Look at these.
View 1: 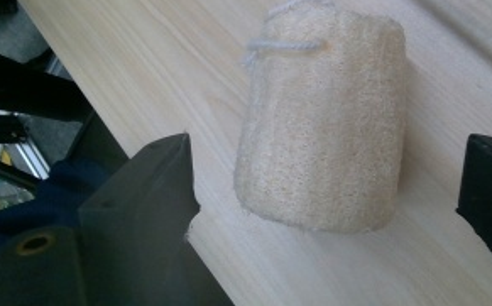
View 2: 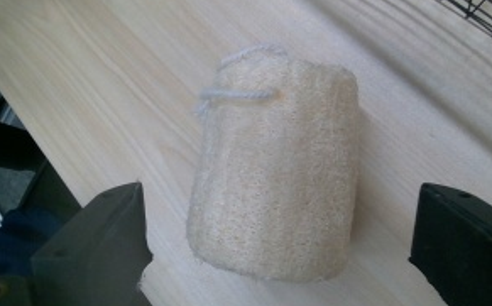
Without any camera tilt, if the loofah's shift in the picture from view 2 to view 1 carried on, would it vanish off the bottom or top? Top
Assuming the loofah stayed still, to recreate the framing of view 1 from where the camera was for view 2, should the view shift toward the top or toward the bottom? Toward the bottom
